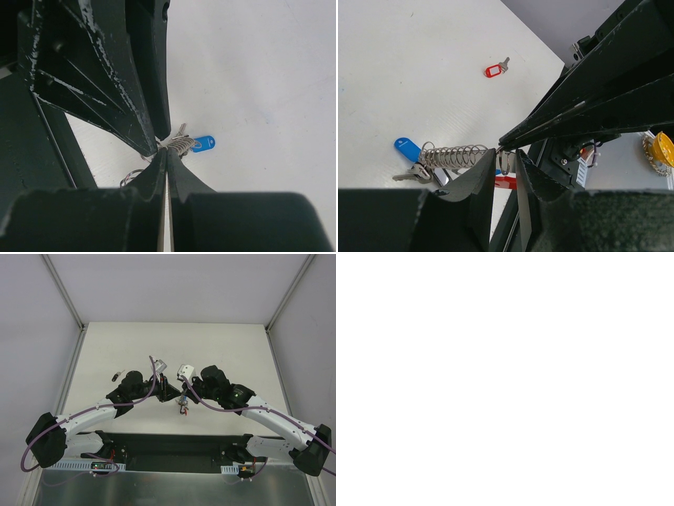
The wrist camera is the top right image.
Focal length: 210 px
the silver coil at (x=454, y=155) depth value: 8.2 inches
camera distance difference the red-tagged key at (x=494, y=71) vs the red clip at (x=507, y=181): 8.5 inches
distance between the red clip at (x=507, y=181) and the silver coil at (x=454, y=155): 2.8 inches
